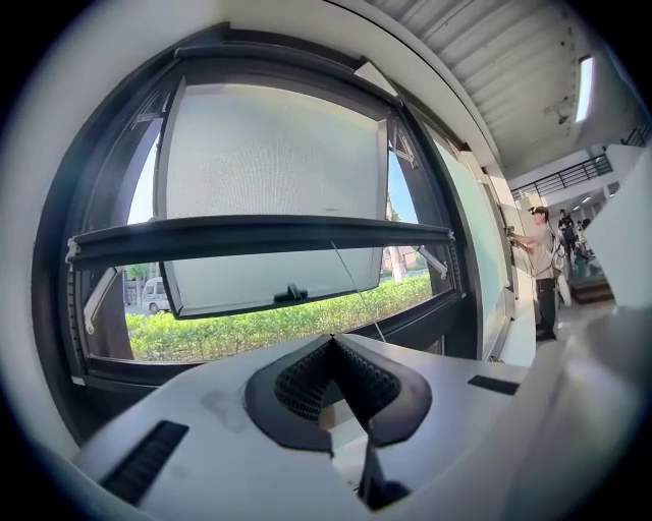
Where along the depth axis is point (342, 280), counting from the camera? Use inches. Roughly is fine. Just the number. 24
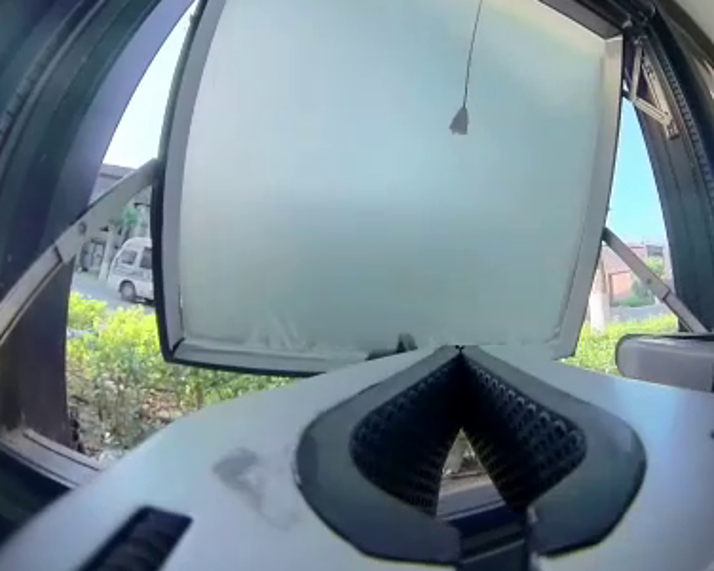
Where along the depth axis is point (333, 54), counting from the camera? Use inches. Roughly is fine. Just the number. 14
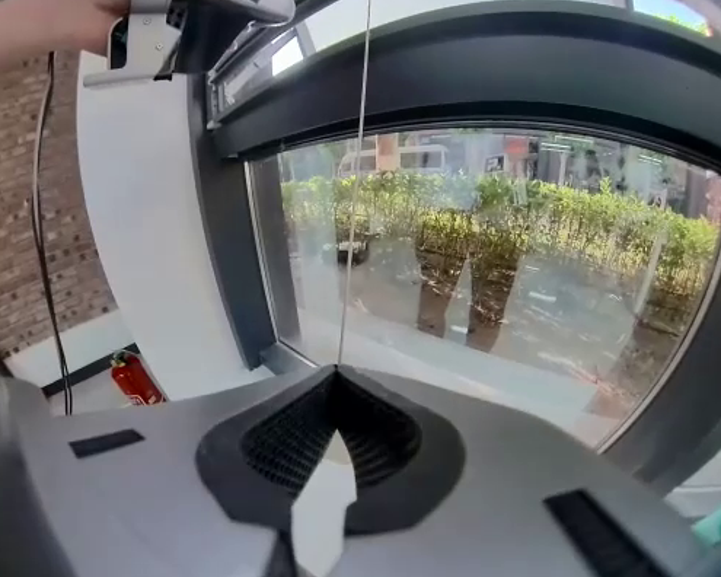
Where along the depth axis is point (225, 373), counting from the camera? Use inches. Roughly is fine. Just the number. 24
